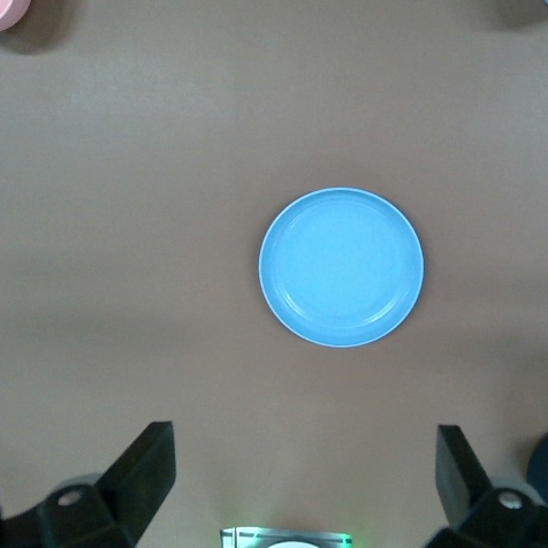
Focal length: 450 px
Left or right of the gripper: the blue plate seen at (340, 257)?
right
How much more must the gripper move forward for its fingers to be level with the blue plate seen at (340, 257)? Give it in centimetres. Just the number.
40.1
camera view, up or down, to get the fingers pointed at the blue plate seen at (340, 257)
up
